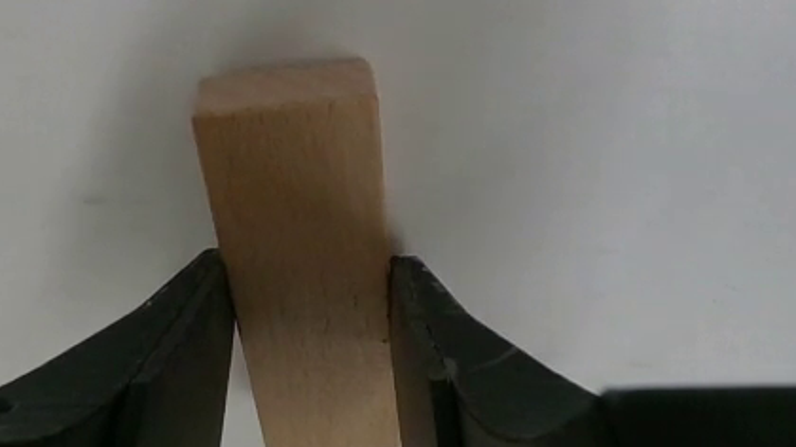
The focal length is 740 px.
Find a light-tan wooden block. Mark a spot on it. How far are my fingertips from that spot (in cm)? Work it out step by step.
Where the fingertips would meet: pixel (309, 269), depth ≈ 14.9 cm
Light-tan wooden block: pixel (285, 135), depth ≈ 11.9 cm
Forward = object depth - fingertip depth = 11.9 - 14.9 = -3.0 cm
Right of the fingertips ≈ -0.3 cm
Down from the fingertips ≈ -2.5 cm
Total distance = √(forward² + right² + down²) = √((-3.0)² + (-0.3)² + (-2.5)²) = 3.9 cm
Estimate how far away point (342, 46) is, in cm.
12.4
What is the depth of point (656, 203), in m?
0.14
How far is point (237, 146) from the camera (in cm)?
12.0
